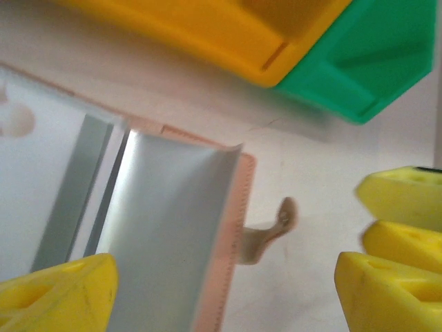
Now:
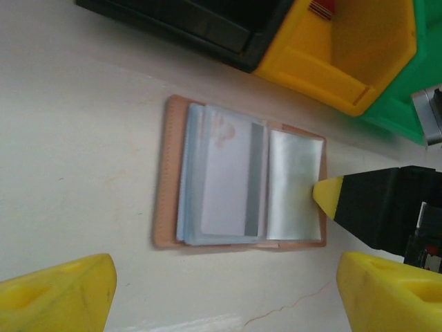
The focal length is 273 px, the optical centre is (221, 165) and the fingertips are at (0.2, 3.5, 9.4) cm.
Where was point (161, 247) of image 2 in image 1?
out of view
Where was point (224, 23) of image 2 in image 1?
out of view
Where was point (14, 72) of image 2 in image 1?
out of view
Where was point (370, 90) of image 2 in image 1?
[288, 48]
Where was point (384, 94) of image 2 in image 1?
[311, 55]
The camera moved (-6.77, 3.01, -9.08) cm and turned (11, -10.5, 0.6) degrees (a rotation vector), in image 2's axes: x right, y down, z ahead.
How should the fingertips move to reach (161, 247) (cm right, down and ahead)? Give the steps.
Same point in image 1: out of view, so can't triangulate
Depth by eye ≈ 17.9 cm
Right of the camera = (x − centre x) × depth ÷ focal length = (161 − 221) × 17.9 ÷ 273 = -3.9 cm
Down from the camera = (y − centre y) × depth ÷ focal length = (247 − 165) × 17.9 ÷ 273 = 5.4 cm
Offset = (right, down, depth) − fingertips = (-3.9, 5.4, 17.9) − (0.2, 3.5, 9.4) = (-4.1, 1.9, 8.5) cm
If I closed now, would that point be between the fingertips? no
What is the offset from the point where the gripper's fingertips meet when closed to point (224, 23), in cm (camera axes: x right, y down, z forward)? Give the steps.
Same point in image 1: out of view, so can't triangulate
Depth by eye ≈ 17.5 cm
Right of the camera = (x − centre x) × depth ÷ focal length = (224 − 221) × 17.5 ÷ 273 = 0.2 cm
Down from the camera = (y − centre y) × depth ÷ focal length = (23 − 165) × 17.5 ÷ 273 = -9.1 cm
Offset = (right, down, depth) − fingertips = (0.2, -9.1, 17.5) − (0.2, 3.5, 9.4) = (0.0, -12.6, 8.1) cm
If I closed now, would that point be between the fingertips? no
